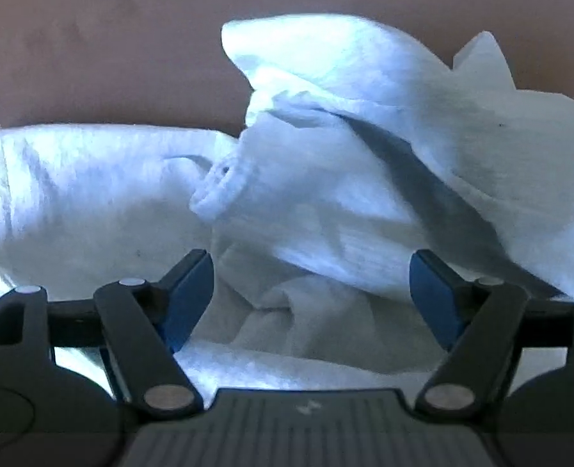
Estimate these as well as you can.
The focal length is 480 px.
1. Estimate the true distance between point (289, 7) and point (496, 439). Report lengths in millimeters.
roughly 321 millimeters
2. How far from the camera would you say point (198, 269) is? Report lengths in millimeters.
129 millimeters or so.
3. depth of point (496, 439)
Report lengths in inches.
It's 2.2 inches away.
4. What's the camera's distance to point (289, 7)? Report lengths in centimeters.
Maybe 31.4 centimeters.
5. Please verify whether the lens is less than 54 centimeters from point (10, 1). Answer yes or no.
yes
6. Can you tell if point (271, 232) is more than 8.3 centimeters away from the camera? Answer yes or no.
yes
